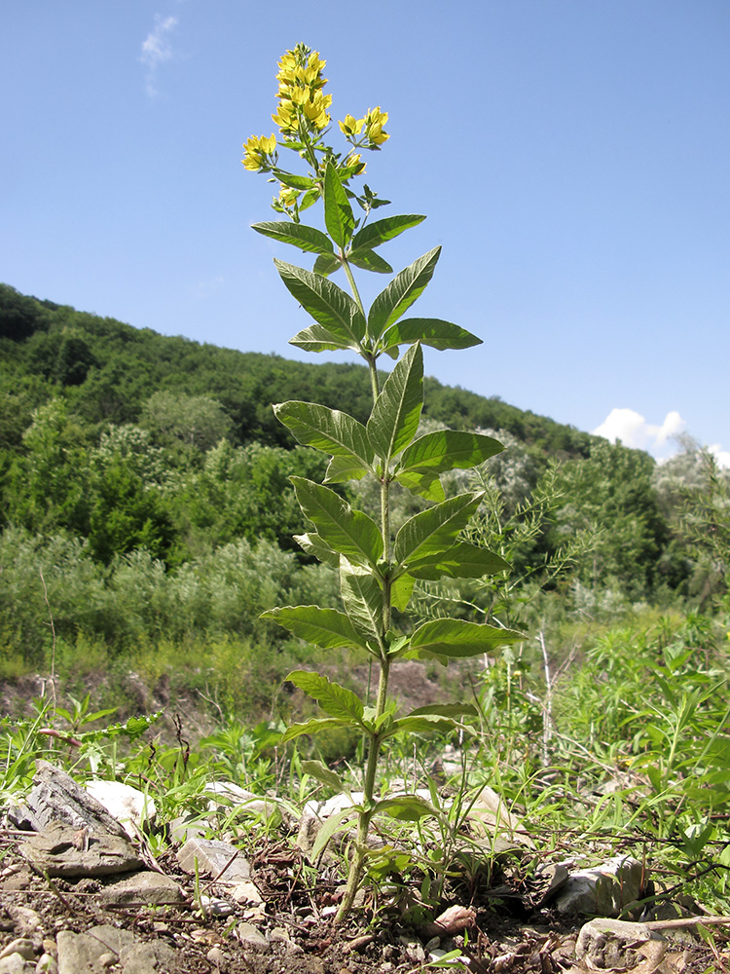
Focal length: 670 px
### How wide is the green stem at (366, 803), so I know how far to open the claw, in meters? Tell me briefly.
0.009 m

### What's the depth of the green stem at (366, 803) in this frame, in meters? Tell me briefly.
Somewhere near 0.468 m.

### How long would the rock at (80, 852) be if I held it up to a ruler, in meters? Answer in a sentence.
I make the rock at (80, 852) about 0.091 m.

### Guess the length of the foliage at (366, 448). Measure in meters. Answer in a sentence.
I'd put the foliage at (366, 448) at 0.635 m.

